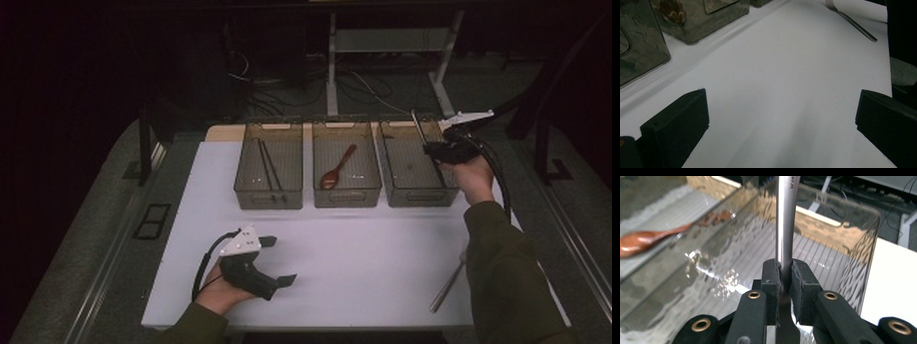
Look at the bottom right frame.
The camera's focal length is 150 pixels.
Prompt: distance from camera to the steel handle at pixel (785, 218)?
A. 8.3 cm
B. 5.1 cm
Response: A

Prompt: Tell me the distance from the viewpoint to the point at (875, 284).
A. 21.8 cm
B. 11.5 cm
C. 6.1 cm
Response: A

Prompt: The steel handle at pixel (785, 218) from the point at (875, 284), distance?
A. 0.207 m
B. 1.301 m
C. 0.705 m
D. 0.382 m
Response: A

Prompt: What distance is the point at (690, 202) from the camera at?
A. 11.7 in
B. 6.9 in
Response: A

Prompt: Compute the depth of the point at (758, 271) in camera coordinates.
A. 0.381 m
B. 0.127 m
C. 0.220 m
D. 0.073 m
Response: C

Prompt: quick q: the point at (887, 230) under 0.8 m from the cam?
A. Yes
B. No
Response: B

